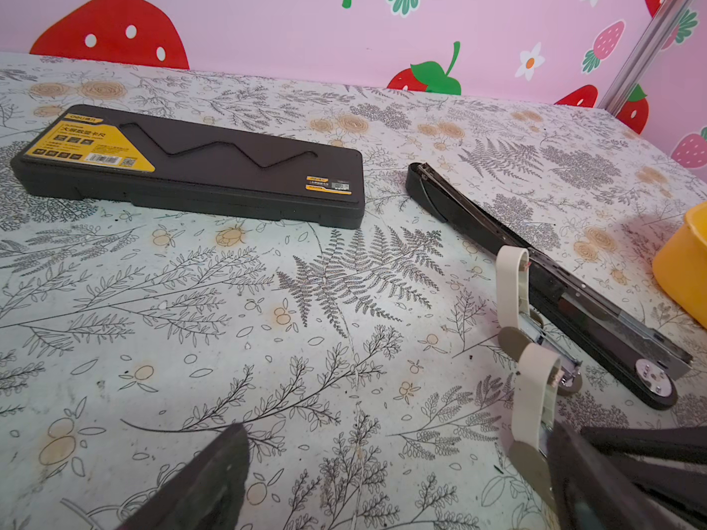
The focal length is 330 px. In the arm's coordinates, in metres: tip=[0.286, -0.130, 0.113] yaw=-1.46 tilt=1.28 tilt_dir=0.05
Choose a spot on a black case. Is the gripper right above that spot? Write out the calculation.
Black case: at (223, 171)
Going straight down, the gripper lands at: (353, 522)
Error right in the picture ≈ -0.130 m
Error up in the picture ≈ 0.209 m
Picture right, in the arm's axes = (cos(yaw), sin(yaw)) = (cos(-1.46), sin(-1.46)) = (0.111, -0.994)
Picture up, in the arm's axes = (-sin(yaw), cos(yaw)) = (0.994, 0.111)
Move = error right × picture right + error up × picture up = -0.130 × (0.111, -0.994) + 0.209 × (0.994, 0.111) = (0.193, 0.152) m
Goal = tip + move = (0.286, -0.130) + (0.193, 0.152) = (0.479, 0.022) m
Length of the move = √(0.193² + 0.152²) = 0.246 m
Lined up (within 0.02 m)? 0.246 ≥ 0.02, so no
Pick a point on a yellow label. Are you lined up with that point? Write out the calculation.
Yellow label: at (80, 144)
Going straight down, the gripper lands at: (353, 522)
Error right in the picture ≈ -0.231 m
Error up in the picture ≈ 0.205 m
Picture right, in the arm's axes = (cos(yaw), sin(yaw)) = (cos(-1.46), sin(-1.46)) = (0.111, -0.994)
Picture up, in the arm's axes = (-sin(yaw), cos(yaw)) = (0.994, 0.111)
Move = error right × picture right + error up × picture up = -0.231 × (0.111, -0.994) + 0.205 × (0.994, 0.111) = (0.178, 0.252) m
Goal = tip + move = (0.286, -0.130) + (0.178, 0.252) = (0.464, 0.122) m
Length of the move = √(0.178² + 0.252²) = 0.309 m
Lined up (within 0.02 m)? 0.309 ≥ 0.02, so no
